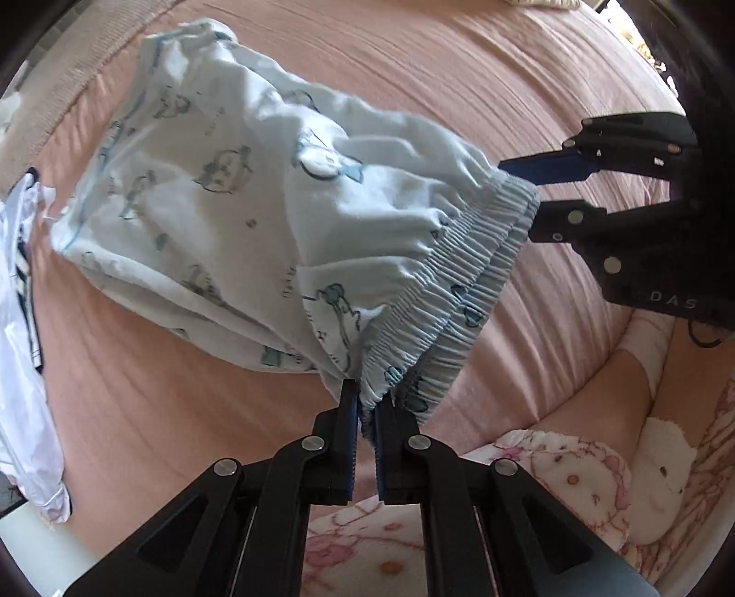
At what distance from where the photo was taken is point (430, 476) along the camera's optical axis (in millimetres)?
67

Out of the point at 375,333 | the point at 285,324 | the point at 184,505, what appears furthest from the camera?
the point at 285,324

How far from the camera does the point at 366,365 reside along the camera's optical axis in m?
0.119

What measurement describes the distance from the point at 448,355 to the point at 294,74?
25.1 cm

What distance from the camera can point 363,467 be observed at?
180 millimetres

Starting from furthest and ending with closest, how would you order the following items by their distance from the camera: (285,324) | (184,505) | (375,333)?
(285,324) > (375,333) > (184,505)

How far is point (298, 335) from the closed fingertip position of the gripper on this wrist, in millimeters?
47

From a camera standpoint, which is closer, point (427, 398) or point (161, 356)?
point (427, 398)

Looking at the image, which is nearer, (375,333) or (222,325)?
(375,333)

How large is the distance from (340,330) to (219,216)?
0.128 m

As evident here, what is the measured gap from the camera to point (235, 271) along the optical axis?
16.7 cm

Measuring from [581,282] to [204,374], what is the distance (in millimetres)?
312

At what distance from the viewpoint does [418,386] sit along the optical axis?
0.124 m

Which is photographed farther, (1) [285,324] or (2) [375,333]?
(1) [285,324]

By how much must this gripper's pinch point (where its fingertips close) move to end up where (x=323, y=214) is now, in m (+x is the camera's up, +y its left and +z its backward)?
(0.084, 0.020, -0.005)

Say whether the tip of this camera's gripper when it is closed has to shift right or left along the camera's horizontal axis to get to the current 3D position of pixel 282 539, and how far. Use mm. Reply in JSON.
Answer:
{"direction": "left", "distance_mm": 18}

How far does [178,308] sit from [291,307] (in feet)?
0.323

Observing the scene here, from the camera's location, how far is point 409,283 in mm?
118

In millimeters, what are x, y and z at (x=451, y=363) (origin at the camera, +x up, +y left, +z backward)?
(-22, -39, -121)

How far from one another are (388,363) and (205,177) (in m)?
0.186

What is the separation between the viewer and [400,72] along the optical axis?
0.179 metres

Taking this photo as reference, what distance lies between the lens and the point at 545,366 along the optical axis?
7.62 inches

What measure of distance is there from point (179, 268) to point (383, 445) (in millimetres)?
183

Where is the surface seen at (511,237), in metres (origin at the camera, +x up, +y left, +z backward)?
(0.036, -0.069, -0.117)

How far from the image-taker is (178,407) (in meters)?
0.171

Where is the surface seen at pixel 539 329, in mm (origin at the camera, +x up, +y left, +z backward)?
(-13, -135, -189)

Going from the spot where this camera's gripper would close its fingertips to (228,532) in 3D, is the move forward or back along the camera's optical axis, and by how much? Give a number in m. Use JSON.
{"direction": "back", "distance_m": 0.079}
